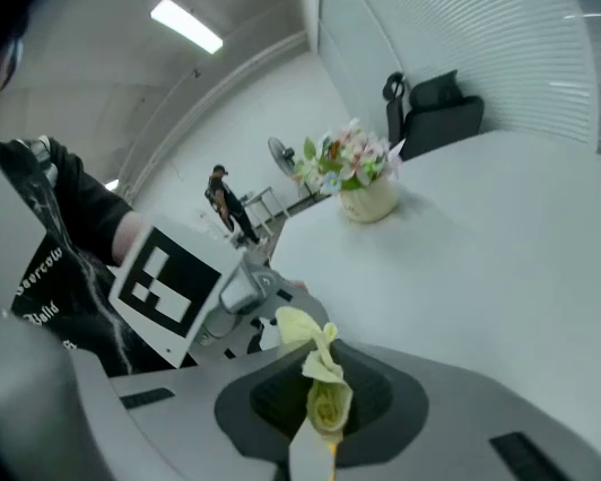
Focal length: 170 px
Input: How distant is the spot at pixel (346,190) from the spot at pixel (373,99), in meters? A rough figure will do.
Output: 1.99
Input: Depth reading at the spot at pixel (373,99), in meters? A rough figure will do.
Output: 1.51
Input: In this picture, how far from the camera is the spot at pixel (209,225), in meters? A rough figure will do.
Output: 3.90
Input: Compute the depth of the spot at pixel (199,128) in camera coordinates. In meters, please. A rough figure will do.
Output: 3.16
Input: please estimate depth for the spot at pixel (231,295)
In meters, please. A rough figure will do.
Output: 0.11
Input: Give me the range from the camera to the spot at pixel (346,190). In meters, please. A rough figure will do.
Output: 0.34
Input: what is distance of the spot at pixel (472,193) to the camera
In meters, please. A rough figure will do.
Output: 0.23
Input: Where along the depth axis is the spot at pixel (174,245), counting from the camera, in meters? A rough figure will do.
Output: 0.10
